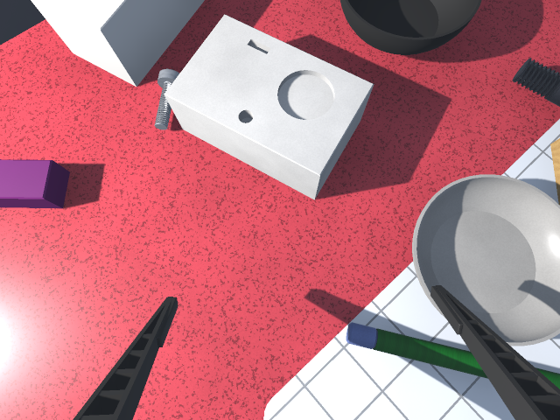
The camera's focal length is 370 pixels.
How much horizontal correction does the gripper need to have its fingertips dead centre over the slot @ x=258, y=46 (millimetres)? 137 mm
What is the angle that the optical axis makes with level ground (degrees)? 73 degrees
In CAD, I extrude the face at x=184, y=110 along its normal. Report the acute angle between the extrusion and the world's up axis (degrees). 90 degrees
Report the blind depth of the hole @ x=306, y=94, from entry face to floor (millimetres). 4 mm
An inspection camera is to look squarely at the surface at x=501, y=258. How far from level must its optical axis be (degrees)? 90 degrees
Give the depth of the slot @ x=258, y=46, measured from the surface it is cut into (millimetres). 4 mm
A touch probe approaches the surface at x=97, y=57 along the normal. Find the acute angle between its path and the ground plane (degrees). 0 degrees
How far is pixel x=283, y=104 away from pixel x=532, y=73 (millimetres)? 153 mm
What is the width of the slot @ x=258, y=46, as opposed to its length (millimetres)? 4 mm
